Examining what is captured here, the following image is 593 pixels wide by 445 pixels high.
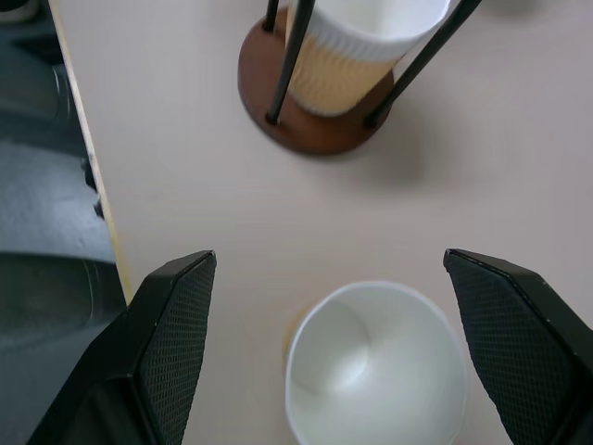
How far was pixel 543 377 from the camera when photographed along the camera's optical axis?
0.212ft

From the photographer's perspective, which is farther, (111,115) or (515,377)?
(111,115)

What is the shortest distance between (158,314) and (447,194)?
229 millimetres

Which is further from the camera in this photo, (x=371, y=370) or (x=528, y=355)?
(x=371, y=370)

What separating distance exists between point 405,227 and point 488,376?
0.541 feet

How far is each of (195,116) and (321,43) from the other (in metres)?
0.103

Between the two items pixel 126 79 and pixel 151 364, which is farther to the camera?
pixel 126 79

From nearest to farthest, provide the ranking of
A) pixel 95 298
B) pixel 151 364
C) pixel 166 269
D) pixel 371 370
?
pixel 151 364, pixel 166 269, pixel 371 370, pixel 95 298

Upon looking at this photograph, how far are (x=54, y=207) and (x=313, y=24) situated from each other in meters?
0.927

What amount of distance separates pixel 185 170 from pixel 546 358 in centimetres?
20.1

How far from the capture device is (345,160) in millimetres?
240

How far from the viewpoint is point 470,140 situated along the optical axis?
0.259 m

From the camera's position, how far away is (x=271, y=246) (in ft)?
0.735

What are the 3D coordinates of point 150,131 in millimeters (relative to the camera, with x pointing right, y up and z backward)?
(-87, 56, -223)

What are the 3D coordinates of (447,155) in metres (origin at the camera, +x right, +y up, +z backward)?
(0.108, 0.047, -0.254)

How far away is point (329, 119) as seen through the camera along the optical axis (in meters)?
0.235

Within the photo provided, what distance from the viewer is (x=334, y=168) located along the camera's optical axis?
0.781ft

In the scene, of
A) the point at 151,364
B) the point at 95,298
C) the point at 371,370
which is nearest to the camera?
the point at 151,364

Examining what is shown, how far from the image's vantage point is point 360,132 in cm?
23.4

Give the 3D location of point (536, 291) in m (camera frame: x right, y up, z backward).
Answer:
(0.049, -0.014, -0.072)

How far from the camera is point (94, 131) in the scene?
21.8 centimetres

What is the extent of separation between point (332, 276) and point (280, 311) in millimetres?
38

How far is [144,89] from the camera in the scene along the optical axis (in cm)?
22.6
